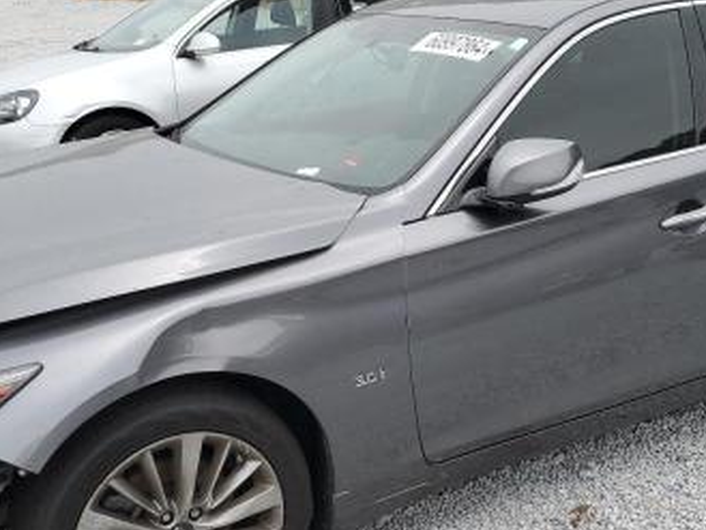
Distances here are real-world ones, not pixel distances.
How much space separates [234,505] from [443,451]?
2.12 feet

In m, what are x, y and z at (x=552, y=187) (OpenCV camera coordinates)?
(0.56, -0.22, 3.02)

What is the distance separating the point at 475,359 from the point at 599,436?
2.99 feet

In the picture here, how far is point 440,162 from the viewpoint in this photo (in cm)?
314

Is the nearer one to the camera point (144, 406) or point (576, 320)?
point (144, 406)

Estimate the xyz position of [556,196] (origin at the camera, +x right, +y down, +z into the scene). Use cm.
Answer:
(61, -21, 322)

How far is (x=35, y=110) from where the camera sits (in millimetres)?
7721

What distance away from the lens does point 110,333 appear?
2635mm

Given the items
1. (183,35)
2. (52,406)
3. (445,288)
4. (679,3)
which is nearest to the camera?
(52,406)

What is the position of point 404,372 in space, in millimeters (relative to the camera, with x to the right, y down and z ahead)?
(144, 300, 2994)

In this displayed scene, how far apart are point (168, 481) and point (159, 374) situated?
30 centimetres

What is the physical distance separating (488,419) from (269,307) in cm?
80

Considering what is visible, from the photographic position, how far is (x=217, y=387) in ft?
9.13

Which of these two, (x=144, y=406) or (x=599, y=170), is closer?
(x=144, y=406)

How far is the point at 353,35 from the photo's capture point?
13.5 ft

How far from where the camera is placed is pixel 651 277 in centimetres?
339

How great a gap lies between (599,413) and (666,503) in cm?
45

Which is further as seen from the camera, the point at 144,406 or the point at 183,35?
the point at 183,35

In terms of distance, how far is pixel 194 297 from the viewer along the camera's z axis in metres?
2.75

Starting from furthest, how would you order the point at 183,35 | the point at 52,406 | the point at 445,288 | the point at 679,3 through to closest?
the point at 183,35, the point at 679,3, the point at 445,288, the point at 52,406

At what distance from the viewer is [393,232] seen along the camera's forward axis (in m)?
3.00

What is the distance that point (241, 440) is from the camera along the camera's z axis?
2.79 metres

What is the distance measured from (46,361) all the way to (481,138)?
1.39 meters
